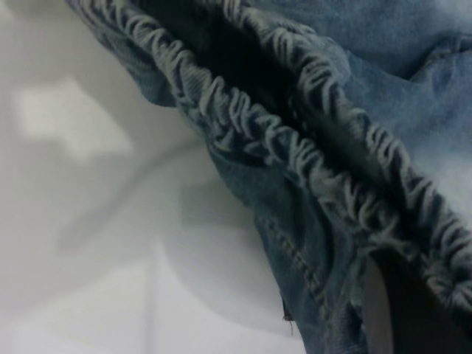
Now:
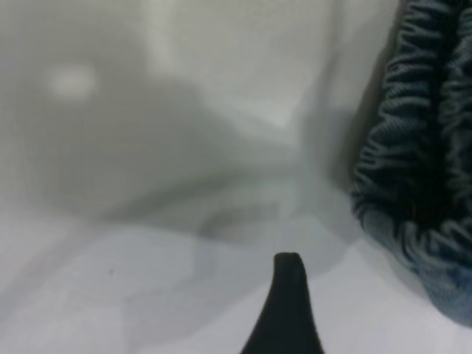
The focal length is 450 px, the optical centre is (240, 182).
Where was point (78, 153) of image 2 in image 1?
out of view
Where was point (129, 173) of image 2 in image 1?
out of view
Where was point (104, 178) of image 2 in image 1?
out of view
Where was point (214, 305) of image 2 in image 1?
out of view
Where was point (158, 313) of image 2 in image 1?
out of view
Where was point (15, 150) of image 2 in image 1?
out of view
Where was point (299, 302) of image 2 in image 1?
on the gripper
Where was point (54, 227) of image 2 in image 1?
out of view
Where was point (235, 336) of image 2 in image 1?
out of view
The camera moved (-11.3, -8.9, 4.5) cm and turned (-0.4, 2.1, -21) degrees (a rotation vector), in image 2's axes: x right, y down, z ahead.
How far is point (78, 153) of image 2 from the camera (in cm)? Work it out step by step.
In image 1: out of view, so can't triangulate
Depth ≈ 10.8 cm
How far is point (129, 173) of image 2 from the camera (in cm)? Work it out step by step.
In image 1: out of view, so can't triangulate
Depth ≈ 11.4 cm
